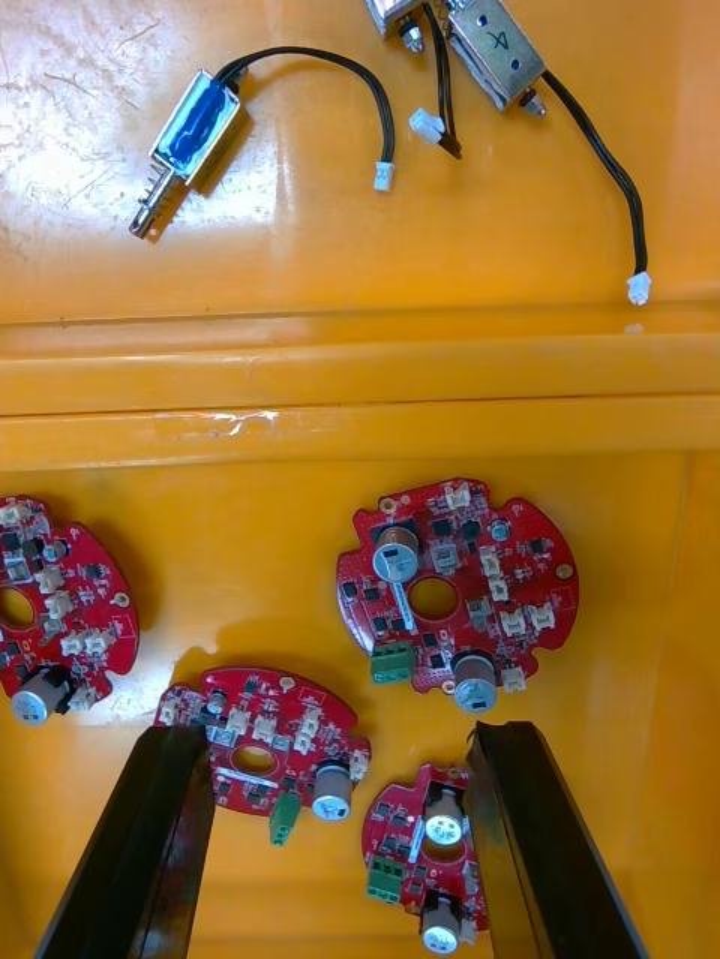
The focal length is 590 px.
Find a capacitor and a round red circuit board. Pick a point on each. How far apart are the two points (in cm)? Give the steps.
Capacitor: pixel (476, 684), depth: about 22.0 cm
Round red circuit board: pixel (510, 580), depth: about 21.9 cm
Gap in the image plane: about 4.1 cm
Depth gap = 22.0 - 21.9 = 0.1 cm
Straight-line distance = sqrt(gap in the image plane^2 + depth gap^2) = sqrt(4.1^2 + 0.1^2) = 4.1 cm
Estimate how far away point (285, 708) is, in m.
0.237
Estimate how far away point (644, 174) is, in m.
0.190
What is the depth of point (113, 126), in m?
0.189
